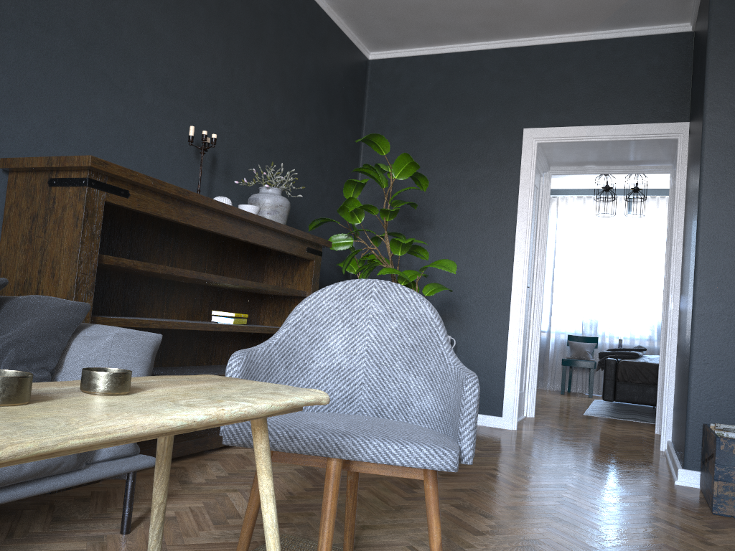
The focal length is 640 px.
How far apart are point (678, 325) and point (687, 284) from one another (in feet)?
2.19

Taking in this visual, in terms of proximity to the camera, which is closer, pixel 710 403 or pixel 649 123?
pixel 710 403

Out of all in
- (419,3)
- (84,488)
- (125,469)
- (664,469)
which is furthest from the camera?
(419,3)

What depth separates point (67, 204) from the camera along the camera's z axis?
2272 mm

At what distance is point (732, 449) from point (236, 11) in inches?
134

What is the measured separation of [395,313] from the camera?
6.17ft

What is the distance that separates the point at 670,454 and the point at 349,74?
11.9 ft

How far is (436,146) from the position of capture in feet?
16.9

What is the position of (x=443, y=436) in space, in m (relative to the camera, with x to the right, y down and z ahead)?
(0.19, 0.37, 1.58)

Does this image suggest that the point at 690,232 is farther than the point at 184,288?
Yes

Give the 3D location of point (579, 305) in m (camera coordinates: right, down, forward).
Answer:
(2.98, 0.28, 8.93)

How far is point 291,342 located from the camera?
5.95 ft

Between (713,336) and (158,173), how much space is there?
116 inches

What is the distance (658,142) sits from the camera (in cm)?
477

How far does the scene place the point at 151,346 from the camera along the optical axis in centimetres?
191

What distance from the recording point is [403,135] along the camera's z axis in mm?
5285

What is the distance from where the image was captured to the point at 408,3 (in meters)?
4.58

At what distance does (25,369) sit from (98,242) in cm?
75

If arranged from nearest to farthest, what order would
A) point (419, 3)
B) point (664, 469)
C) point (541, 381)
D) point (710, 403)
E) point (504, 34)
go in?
point (710, 403), point (664, 469), point (419, 3), point (504, 34), point (541, 381)

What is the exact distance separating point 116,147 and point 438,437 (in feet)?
7.04

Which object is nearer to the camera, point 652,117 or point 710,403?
point 710,403

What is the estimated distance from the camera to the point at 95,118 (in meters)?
2.79

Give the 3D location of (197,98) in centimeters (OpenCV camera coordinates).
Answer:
(-91, -101, 342)
